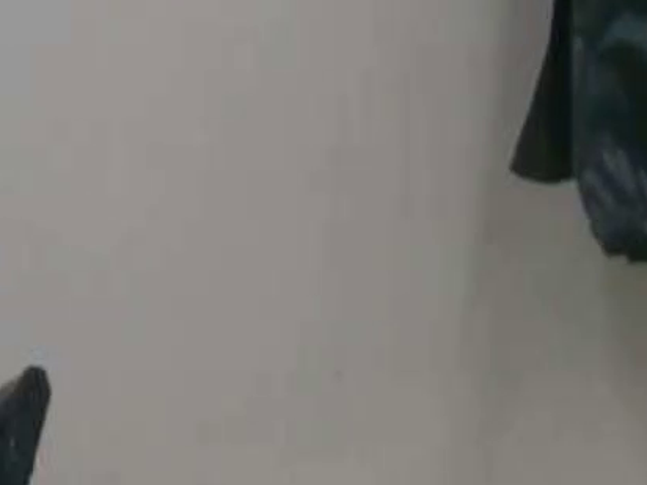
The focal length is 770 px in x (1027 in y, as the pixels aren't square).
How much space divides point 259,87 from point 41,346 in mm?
183

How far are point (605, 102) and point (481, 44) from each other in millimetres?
83

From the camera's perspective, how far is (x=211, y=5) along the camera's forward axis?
413 millimetres

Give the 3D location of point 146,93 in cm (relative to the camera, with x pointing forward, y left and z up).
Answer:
(42.7, 9.8, 6.1)

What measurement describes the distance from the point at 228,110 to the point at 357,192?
0.262 ft

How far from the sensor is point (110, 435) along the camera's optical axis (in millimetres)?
479

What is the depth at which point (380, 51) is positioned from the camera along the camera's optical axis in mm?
418

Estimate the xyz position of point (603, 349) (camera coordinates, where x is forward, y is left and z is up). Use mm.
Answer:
(457, -166, -48)

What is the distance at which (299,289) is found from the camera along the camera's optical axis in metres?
0.455

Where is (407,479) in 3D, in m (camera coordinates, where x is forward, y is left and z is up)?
(0.479, -0.053, -0.112)

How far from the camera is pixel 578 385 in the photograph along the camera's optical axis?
46.2cm

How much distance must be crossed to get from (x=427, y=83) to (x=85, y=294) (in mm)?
221

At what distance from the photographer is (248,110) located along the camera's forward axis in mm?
429

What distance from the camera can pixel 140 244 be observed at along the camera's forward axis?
450mm

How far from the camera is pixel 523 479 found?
476 millimetres

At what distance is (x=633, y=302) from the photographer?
450 mm

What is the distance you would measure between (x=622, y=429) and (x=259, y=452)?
22.2 cm

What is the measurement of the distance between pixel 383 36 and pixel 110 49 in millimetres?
148
